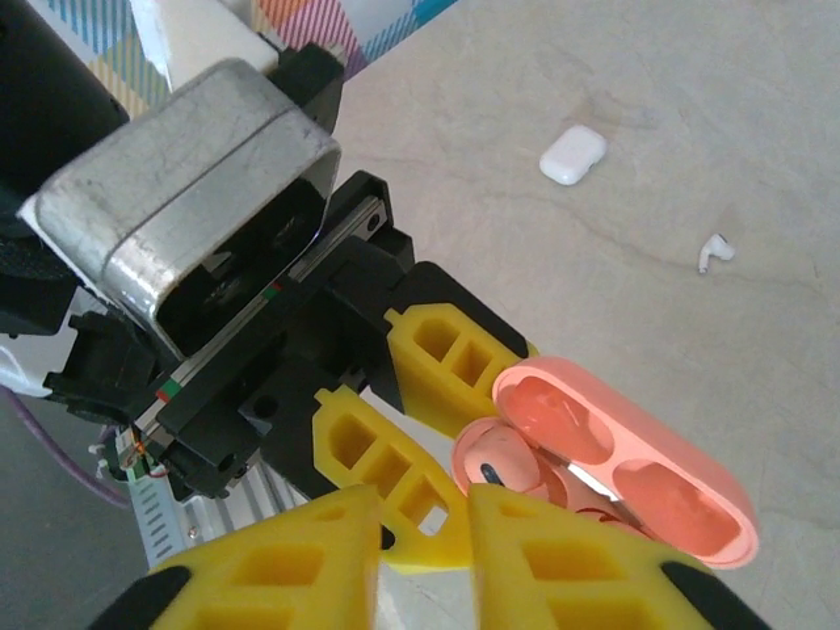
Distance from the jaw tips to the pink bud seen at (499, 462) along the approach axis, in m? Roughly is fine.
0.02 m
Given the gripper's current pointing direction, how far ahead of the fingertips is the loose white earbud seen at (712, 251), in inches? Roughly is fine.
13 in
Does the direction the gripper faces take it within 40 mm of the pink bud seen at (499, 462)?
yes
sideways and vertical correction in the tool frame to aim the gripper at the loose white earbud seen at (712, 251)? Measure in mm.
237 mm right and 62 mm down
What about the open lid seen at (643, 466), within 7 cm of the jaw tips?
yes
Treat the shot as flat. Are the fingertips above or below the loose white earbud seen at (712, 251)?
below
